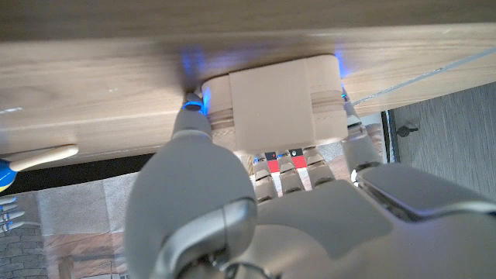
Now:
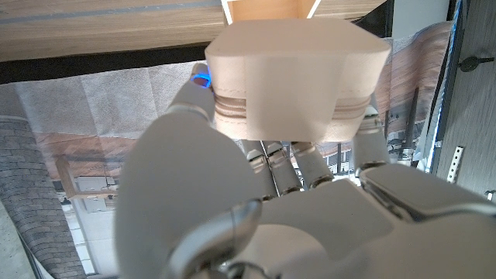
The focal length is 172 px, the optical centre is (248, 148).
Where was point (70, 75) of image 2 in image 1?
[92, 179]
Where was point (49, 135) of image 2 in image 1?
[59, 236]
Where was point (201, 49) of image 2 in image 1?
hidden
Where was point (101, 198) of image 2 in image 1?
out of view
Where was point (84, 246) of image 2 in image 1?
out of view
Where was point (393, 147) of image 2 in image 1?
hidden
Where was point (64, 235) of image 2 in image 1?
out of view
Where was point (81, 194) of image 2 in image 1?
out of view
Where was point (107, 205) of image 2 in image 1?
out of view
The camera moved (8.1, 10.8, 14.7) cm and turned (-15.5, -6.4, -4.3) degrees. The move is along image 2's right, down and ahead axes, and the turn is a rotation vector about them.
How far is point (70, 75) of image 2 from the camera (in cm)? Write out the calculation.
Match in image 1: (92, 179)
Lens distortion: small, but non-square pixels can throw off triangulation
Estimated depth ≈ 59.9 cm
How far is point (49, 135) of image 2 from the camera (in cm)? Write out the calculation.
Match in image 1: (59, 236)
Lens distortion: small, but non-square pixels can throw off triangulation
Estimated depth ≈ 63.1 cm
